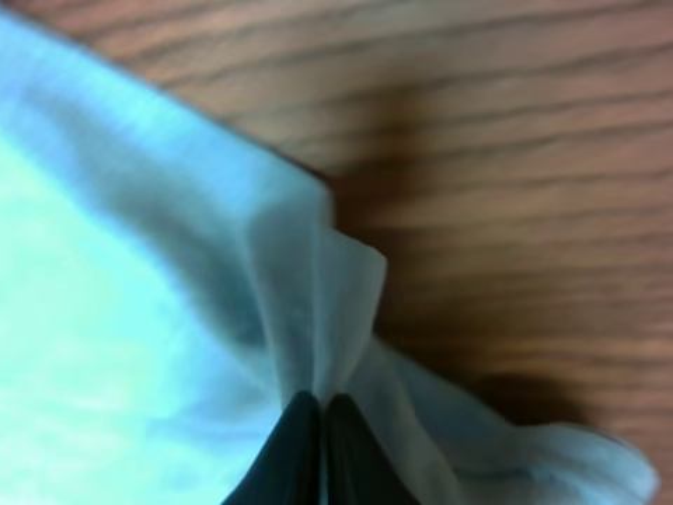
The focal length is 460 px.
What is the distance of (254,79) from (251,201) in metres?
0.032

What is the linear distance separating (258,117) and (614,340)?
12.3cm

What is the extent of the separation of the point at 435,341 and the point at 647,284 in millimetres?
62

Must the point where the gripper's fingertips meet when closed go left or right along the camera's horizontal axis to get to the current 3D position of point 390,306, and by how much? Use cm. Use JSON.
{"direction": "right", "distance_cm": 1.9}

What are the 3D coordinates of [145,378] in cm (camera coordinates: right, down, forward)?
(-6.3, 4.2, 14.8)

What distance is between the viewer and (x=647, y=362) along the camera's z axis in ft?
0.466

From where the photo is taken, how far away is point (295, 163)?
0.123 metres

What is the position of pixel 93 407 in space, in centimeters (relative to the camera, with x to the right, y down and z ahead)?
(-8.4, 5.3, 15.3)

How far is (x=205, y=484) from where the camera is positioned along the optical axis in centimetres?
16.4

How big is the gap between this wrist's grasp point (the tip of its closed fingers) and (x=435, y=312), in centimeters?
5.6

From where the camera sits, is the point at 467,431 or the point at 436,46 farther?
the point at 467,431

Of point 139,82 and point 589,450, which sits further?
point 589,450

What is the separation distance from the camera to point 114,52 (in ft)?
0.373

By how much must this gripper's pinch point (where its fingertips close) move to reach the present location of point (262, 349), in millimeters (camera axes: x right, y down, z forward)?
(-20, -4, 48)

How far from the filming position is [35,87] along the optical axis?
117 mm

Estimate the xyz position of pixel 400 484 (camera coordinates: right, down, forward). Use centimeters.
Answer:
(0.8, 3.0, 5.9)

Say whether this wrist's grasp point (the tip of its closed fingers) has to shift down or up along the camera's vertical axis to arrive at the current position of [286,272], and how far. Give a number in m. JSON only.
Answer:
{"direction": "up", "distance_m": 0.028}

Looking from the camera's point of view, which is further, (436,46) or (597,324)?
(597,324)

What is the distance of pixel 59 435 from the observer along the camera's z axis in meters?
0.158

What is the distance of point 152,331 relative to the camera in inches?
5.59

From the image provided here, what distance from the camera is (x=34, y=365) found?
148 mm

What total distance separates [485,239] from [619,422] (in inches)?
3.17

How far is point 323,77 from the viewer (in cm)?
11.5

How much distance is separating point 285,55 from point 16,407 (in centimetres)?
14.9

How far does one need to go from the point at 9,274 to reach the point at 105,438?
0.216 ft
